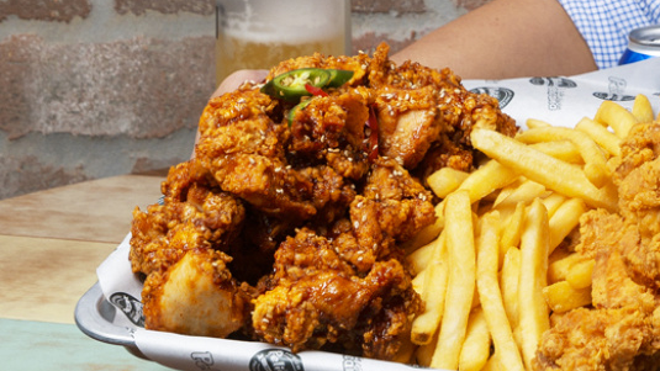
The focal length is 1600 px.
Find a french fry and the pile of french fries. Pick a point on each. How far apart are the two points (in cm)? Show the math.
French fry: at (455, 279), depth ≈ 85.0 cm
Pile of french fries: at (512, 240), depth ≈ 88.8 cm
Gap across the image ≈ 3.6 cm
Depth gap = 88.8 - 85.0 = 3.8 cm
Total distance = √(gap across the image² + depth gap²) = √(3.6² + 3.8²) = 5.2 cm
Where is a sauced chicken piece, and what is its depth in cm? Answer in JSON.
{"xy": [336, 301], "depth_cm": 79.0}
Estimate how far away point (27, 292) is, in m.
0.98
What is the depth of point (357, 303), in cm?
79.4
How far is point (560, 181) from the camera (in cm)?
90.3
